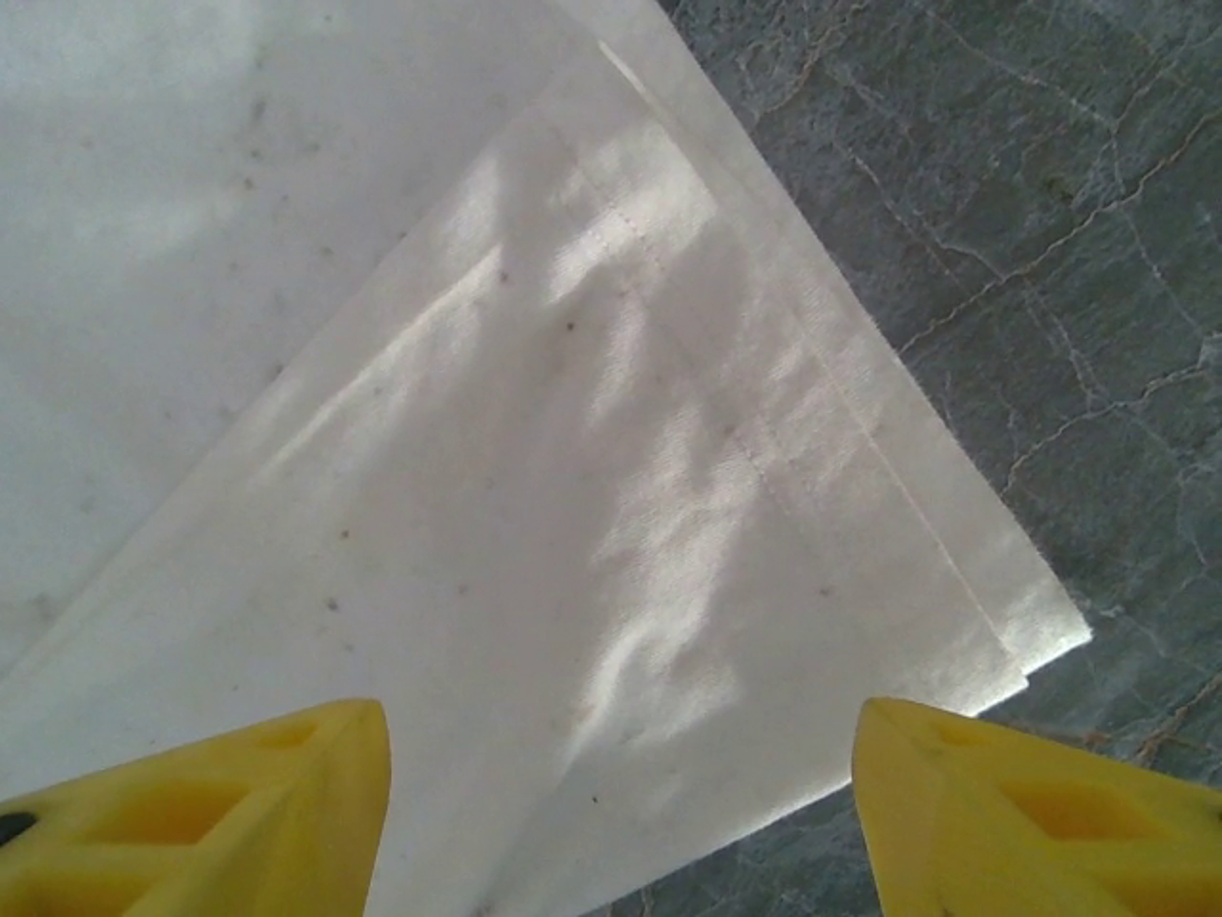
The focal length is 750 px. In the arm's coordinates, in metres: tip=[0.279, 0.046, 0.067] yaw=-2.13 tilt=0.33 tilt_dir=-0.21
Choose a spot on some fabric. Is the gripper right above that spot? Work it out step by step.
Fabric: at (600, 491)
Going straight down, the gripper lands at: (653, 594)
Offset right in the picture ~ -0.011 m
Offset up in the picture ~ 0.021 m
Picture right, in the arm's axes = (cos(yaw), sin(yaw)) = (cos(-2.13), sin(-2.13)) = (-0.531, -0.848)
Picture up, in the arm's axes = (-sin(yaw), cos(yaw)) = (0.848, -0.531)
Move = offset right * picture right + offset up * picture up = -0.011 * (-0.531, -0.848) + 0.021 * (0.848, -0.531) = (0.024, -0.002) m
Goal = tip + move = (0.279, 0.046) + (0.024, -0.002) = (0.303, 0.044) m
Distance to move = sqrt(0.024**2 + (-0.002)**2) = 0.024 m
Lined up (within 0.02 m)? 0.024 >= 0.02, so no
